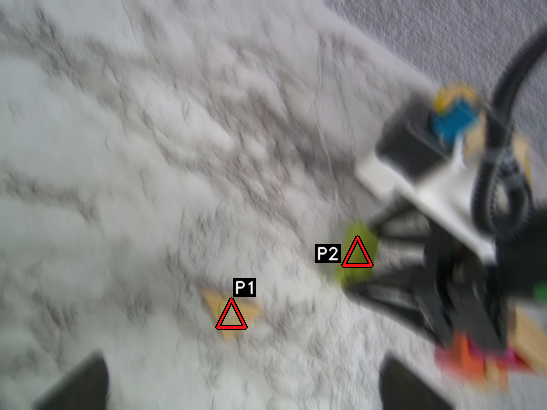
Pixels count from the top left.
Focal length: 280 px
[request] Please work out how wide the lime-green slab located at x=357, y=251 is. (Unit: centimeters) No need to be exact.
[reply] The lime-green slab located at x=357, y=251 has a width of 3cm.
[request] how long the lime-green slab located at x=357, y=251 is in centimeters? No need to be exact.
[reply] Measured along its longest side, the lime-green slab located at x=357, y=251 is about 5cm.
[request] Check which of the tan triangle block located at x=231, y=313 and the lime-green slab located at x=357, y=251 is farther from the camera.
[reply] As for the tan triangle block located at x=231, y=313 and the lime-green slab located at x=357, y=251, the farther away is the lime-green slab.
